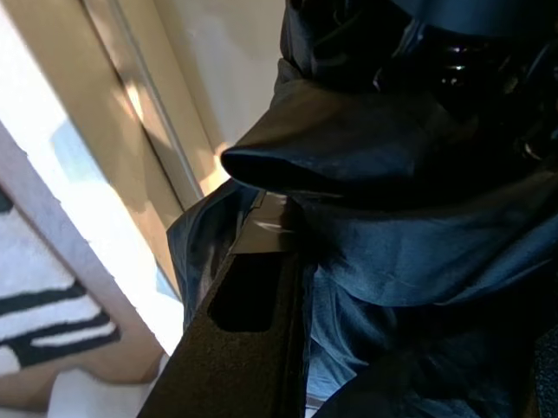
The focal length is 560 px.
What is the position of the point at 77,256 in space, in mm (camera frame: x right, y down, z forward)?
(-270, 64, 811)

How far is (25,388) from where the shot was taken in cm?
97.6

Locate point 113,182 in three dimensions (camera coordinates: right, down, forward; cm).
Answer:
(-5.4, -0.9, 19.6)

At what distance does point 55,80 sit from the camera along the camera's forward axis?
6.66 inches

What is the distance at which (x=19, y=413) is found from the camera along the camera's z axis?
100.5cm

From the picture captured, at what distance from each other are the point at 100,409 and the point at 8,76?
896mm

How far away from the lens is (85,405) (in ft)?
3.098

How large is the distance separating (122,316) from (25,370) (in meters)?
0.180

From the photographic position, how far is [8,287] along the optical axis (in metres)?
0.814

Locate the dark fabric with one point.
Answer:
(447, 243)

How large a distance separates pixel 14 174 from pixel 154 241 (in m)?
0.546

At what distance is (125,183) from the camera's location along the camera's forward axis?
20.4cm

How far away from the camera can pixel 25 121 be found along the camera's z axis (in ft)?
0.565

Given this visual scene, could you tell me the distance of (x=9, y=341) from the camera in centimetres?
89.1
